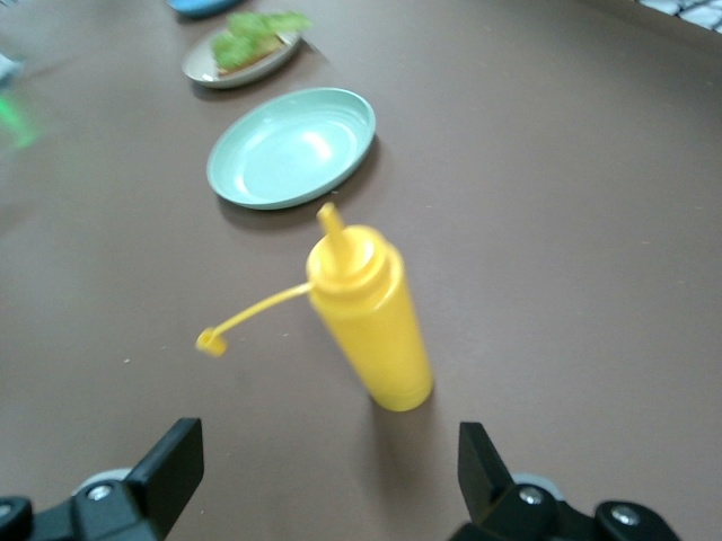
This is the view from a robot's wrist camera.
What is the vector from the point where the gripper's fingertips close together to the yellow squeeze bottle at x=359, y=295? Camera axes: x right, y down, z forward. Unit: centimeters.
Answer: (0.9, -4.9, 3.2)
